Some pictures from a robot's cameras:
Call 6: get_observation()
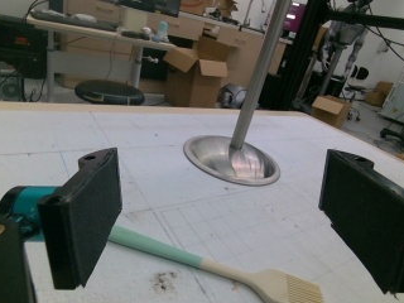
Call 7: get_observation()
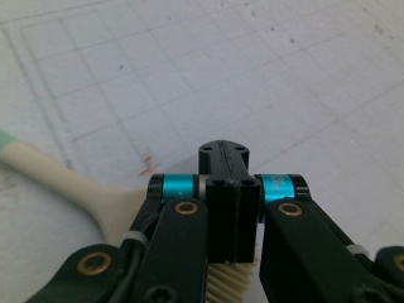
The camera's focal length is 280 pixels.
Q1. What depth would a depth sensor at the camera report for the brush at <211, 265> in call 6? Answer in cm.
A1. 22.7

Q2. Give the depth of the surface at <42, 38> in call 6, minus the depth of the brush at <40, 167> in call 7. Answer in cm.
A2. 213.0

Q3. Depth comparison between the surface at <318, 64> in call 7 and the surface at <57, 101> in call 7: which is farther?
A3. surface at <318, 64> in call 7

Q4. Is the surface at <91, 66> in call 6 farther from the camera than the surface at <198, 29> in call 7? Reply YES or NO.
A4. YES

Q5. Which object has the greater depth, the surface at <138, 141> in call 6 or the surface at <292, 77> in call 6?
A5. surface at <292, 77> in call 6

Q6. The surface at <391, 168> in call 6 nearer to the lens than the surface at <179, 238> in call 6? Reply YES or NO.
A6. NO

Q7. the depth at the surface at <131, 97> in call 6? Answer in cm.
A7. 122.9

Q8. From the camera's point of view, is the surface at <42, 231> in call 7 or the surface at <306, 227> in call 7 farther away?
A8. surface at <42, 231> in call 7

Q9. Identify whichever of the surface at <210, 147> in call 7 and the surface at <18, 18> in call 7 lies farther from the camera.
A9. surface at <18, 18> in call 7

